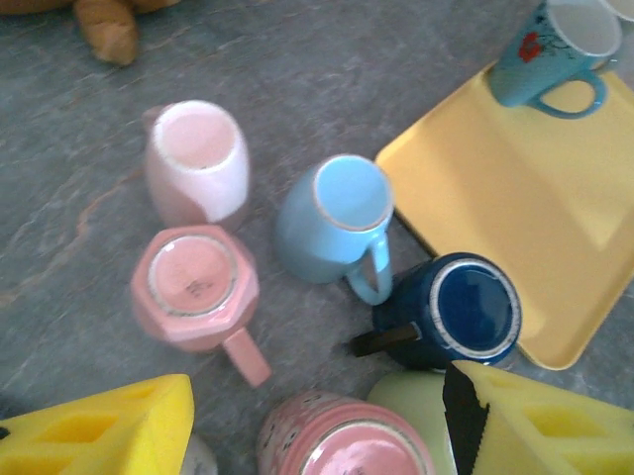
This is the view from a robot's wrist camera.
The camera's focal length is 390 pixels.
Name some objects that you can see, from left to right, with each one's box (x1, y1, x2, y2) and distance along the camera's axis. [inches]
pink mug: [131, 225, 271, 387]; 8.3 in
pink mug: [143, 101, 250, 231]; 9.5 in
pink mug: [258, 391, 435, 475]; 7.8 in
light blue mug: [274, 154, 393, 305]; 10.0 in
dark blue mug: [350, 252, 522, 370]; 10.6 in
green mug: [368, 371, 457, 475]; 10.4 in
yellow tray: [376, 70, 634, 369]; 16.7 in
light blue mug: [487, 0, 622, 119]; 13.8 in

